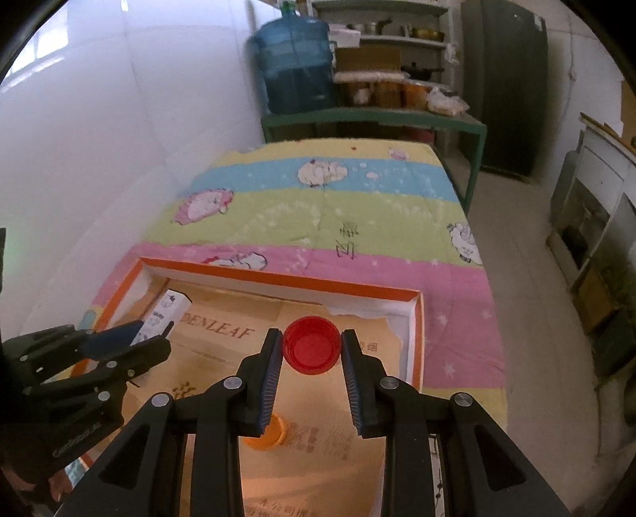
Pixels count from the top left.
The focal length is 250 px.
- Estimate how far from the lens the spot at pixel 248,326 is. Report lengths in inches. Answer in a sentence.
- From where the picture was taken, the spot at pixel 248,326 is about 7.9 in away.
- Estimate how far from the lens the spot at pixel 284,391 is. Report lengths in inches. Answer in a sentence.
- From where the picture was taken, the spot at pixel 284,391 is about 6.2 in away.
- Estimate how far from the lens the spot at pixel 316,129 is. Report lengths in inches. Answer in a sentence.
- From where the picture was taken, the spot at pixel 316,129 is about 55.5 in away.
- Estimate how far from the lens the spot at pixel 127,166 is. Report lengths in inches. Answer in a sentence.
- From where the picture was taken, the spot at pixel 127,166 is about 11.8 in away.
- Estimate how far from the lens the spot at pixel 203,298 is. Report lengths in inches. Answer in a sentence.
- From where the picture was taken, the spot at pixel 203,298 is about 8.9 in away.
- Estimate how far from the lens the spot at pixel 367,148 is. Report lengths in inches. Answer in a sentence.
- From where the picture was taken, the spot at pixel 367,148 is about 17.6 in away.
